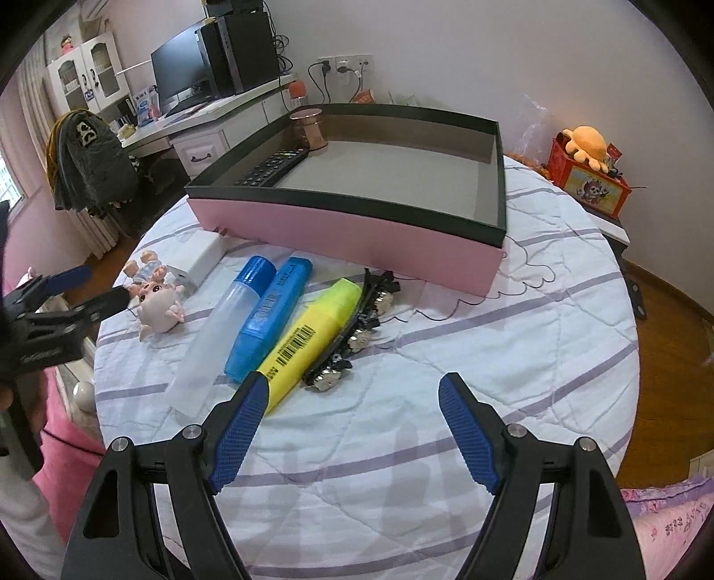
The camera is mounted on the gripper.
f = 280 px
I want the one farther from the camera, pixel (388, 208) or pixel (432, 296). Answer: Pixel (432, 296).
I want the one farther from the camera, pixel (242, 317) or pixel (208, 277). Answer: Pixel (208, 277).
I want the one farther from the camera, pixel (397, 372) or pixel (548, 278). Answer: Pixel (548, 278).
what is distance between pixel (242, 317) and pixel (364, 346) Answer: 8.2 cm.
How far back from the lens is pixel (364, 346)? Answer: 16.7 cm.
